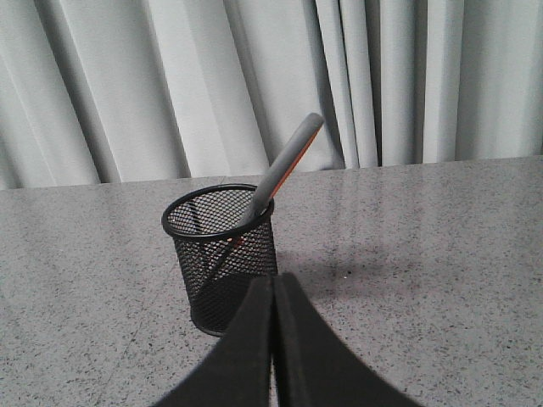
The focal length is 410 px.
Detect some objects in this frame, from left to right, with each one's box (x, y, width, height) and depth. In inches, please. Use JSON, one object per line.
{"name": "white curtain", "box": [0, 0, 543, 189], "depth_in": 24.5}
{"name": "black mesh pen holder", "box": [162, 184, 115, 152], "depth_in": 11.8}

